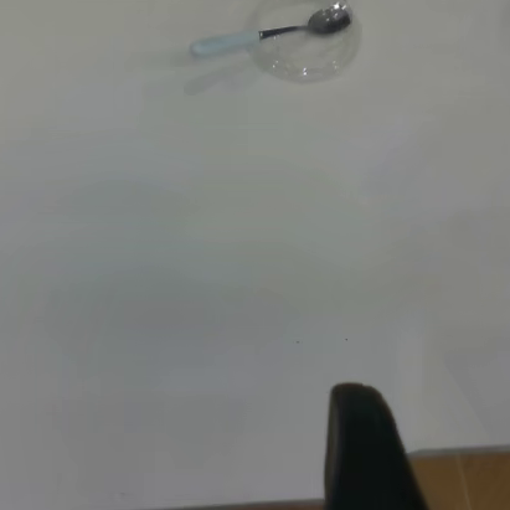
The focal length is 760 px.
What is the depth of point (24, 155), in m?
0.548
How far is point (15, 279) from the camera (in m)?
0.507
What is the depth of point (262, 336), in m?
0.488
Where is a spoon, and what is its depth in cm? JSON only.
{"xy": [331, 19], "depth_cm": 59.8}
